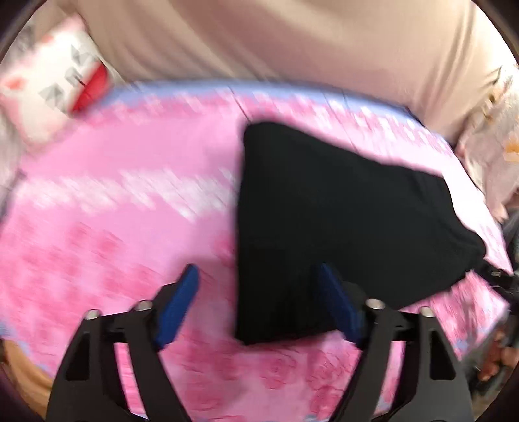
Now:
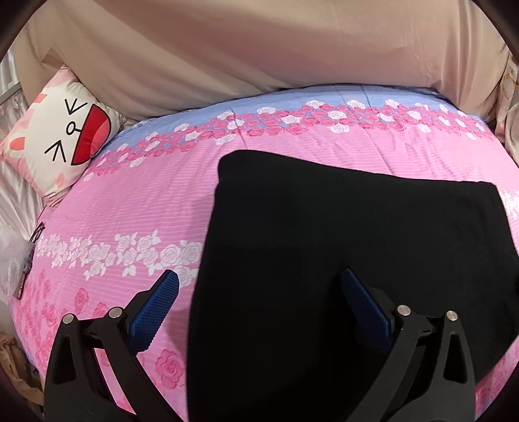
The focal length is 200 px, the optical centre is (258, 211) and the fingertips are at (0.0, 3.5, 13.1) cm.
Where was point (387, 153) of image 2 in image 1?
[358, 147]
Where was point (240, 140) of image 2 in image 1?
[243, 117]
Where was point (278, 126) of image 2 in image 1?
[273, 111]
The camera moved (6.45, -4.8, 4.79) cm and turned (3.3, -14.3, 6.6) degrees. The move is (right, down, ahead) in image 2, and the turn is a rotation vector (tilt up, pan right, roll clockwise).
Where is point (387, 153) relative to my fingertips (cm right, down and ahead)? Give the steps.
In image 1: (358, 147)
Lens distortion: too large to triangulate
Estimated depth ~ 23.2 cm
Right of the camera ~ 18.4 cm
Down from the camera ~ -8.3 cm
From the fingertips = (right, down, depth) - fingertips = (18.4, -8.3, 23.2) - (0.0, 3.5, 13.1) = (18.4, -11.8, 10.1) cm
Would the fingertips close on that exact spot? no
